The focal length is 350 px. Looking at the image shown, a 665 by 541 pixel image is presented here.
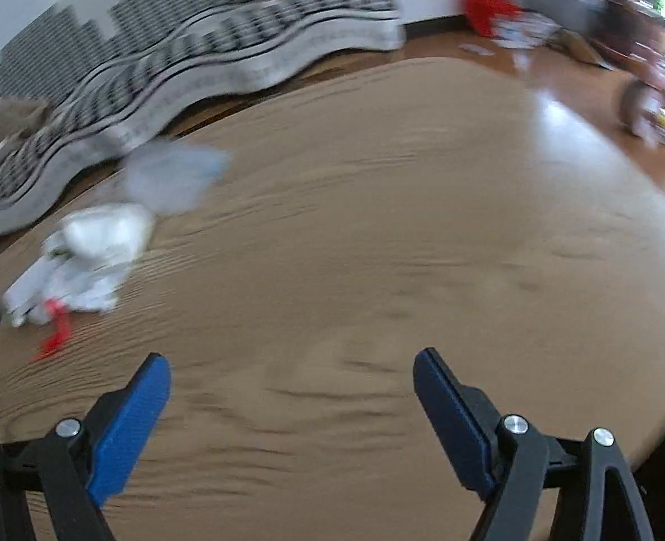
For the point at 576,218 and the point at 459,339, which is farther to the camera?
the point at 576,218

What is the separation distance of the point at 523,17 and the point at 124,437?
2483mm

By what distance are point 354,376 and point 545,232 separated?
177 mm

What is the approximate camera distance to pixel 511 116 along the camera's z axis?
0.312 meters

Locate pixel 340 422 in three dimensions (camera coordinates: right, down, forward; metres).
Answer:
(0.006, 0.086, 0.182)

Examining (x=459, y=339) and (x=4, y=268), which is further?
(x=4, y=268)

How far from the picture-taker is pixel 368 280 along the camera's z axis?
235 millimetres

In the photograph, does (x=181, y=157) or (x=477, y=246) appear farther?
(x=181, y=157)

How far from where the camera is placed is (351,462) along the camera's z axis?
0.549 feet

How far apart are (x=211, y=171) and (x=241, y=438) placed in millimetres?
211

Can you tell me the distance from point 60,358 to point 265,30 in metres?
0.885

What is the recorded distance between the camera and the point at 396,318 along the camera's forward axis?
21.4 centimetres

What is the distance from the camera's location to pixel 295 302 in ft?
0.776

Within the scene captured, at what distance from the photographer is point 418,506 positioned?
0.476ft

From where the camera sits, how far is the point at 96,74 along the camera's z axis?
3.052 feet

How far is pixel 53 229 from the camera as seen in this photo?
1.282 feet

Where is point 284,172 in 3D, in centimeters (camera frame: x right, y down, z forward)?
(-4.6, -9.7, 32.7)

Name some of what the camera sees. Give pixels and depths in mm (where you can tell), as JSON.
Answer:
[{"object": "pink tricycle", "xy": [662, 83]}, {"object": "red bag", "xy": [483, 5], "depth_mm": 1388}, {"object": "table", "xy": [376, 263], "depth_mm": 242}]
